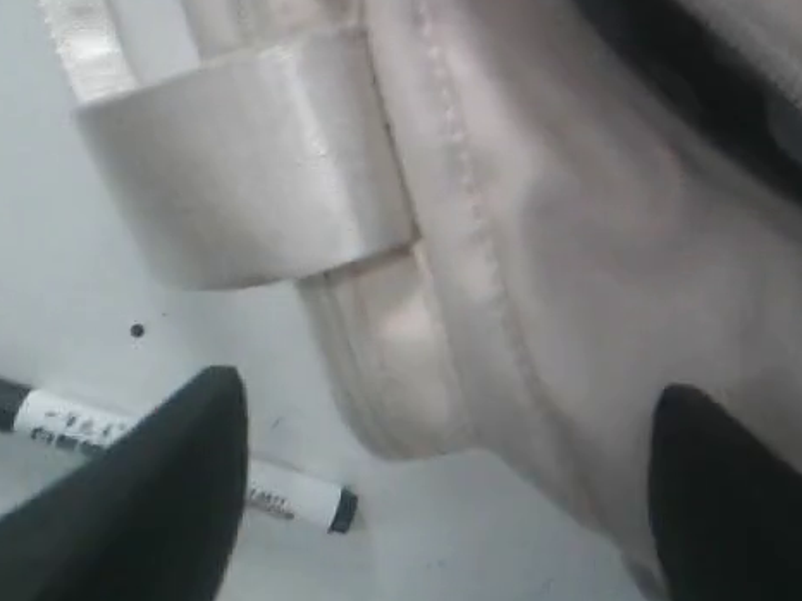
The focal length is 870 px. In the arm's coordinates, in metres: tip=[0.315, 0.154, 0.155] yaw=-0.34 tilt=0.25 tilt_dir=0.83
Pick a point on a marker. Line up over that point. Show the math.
Marker: pixel (28, 415)
Going straight down, the gripper lands at: (427, 372)
Offset right in the picture ~ -0.105 m
Offset up in the picture ~ -0.045 m
Picture right, in the arm's axes = (cos(yaw), sin(yaw)) = (cos(-0.34), sin(-0.34)) = (0.943, -0.333)
Picture up, in the arm's axes = (-sin(yaw), cos(yaw)) = (0.333, 0.943)
Move = offset right * picture right + offset up * picture up = -0.105 * (0.943, -0.333) + (-0.045) * (0.333, 0.943) = (-0.114, -0.007) m
Goal = tip + move = (0.315, 0.154) + (-0.114, -0.007) = (0.201, 0.147) m
Distance to move = sqrt((-0.114)**2 + (-0.007)**2) = 0.114 m
Lined up to begin with (within 0.02 m)? 0.114 >= 0.02, so no
